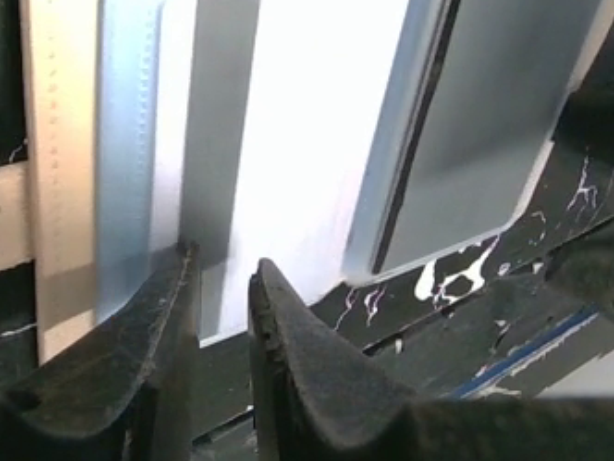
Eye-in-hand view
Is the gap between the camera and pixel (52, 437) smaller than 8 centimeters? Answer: Yes
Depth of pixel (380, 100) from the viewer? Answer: Roughly 15.6 centimeters.
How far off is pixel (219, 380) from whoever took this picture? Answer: Around 20.1 centimeters.
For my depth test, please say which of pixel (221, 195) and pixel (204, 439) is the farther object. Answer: I think pixel (204, 439).
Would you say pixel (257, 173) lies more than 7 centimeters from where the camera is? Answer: Yes
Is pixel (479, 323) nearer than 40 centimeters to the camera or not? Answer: Yes
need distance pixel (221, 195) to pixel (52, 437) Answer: Just about 10.5 centimeters.
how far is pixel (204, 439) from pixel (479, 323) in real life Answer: I get 13.0 centimeters.
